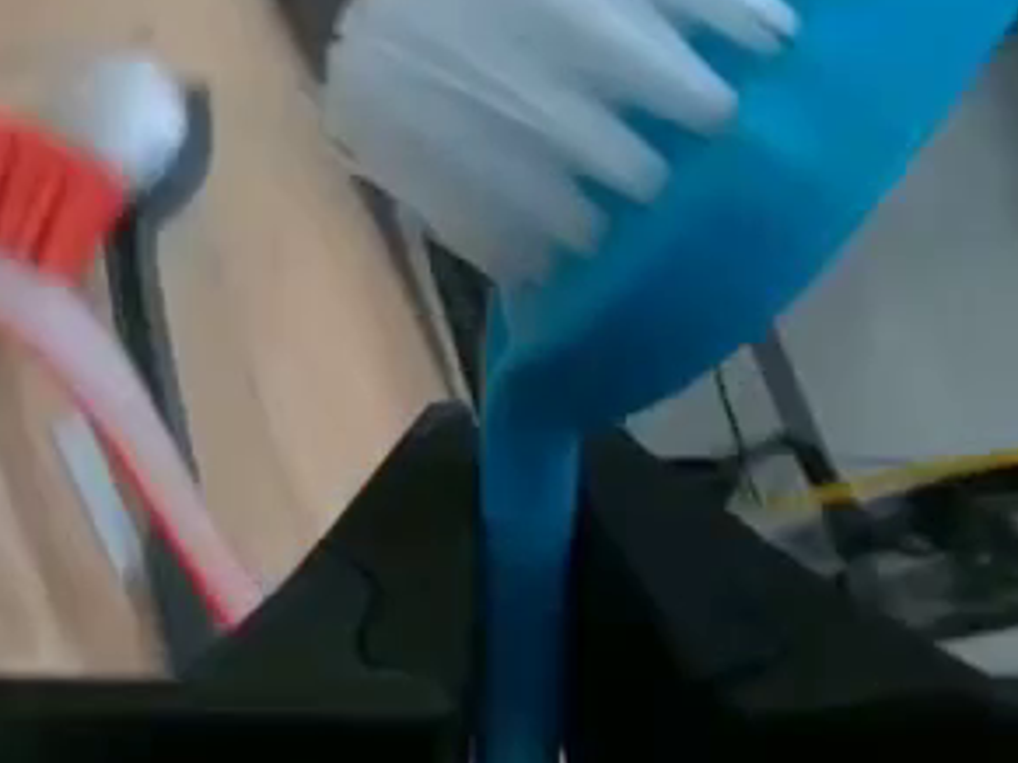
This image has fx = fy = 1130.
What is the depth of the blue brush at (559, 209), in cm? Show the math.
True span ≈ 3.5 cm
Edge pixels: (330, 79), (768, 328)
Span in the image = √((768 - 330)² + (328 - 79)²) = 504 px
Distance from the camera = focal length · true span / span in the image = 1130 · 3.5 / 504 = 7.8 cm
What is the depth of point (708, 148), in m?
0.072
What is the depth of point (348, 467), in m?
0.345
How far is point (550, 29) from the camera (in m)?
0.075
